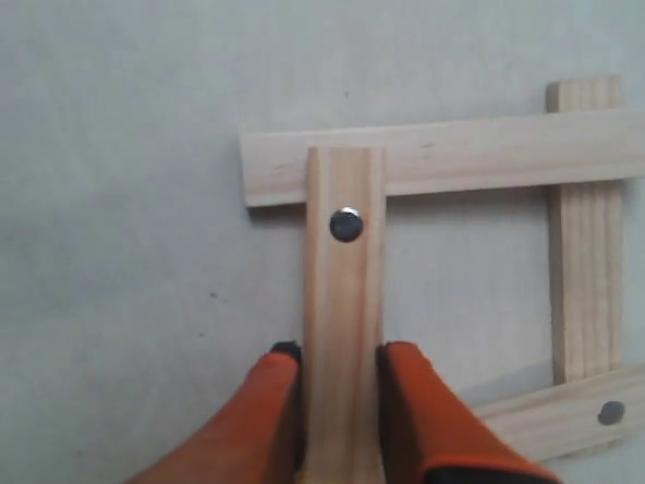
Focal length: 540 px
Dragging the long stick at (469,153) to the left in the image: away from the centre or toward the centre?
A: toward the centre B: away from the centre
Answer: A
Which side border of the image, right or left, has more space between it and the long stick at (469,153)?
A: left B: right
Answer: A
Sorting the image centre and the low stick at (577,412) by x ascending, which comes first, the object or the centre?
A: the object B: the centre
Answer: B
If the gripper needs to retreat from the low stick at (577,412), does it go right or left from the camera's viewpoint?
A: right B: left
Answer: B
